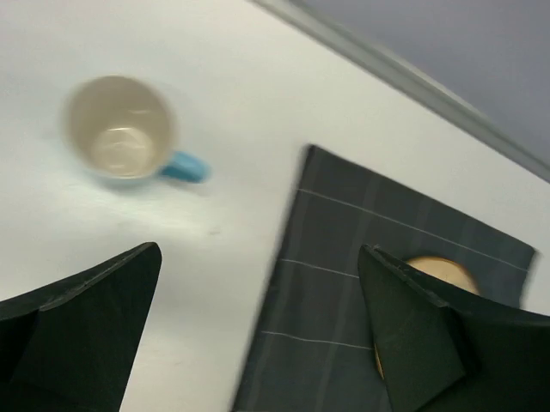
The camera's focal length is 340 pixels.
point x=110, y=122 distance to camera: 27.3 centimeters
farther one between the cup at x=119, y=128 and point x=328, y=209: point x=328, y=209
Distance (point x=331, y=134, the cup at x=119, y=128): 26.3 centimeters
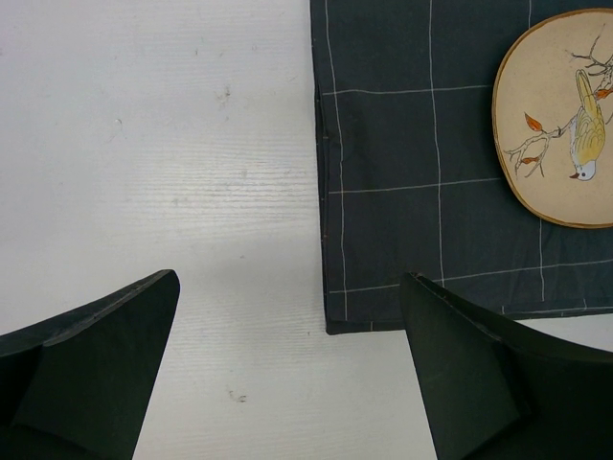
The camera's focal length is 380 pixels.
point x=549, y=201 distance to camera: 34.4 centimeters
Distance (point x=564, y=329, the plate at x=560, y=115): 20.8 centimeters
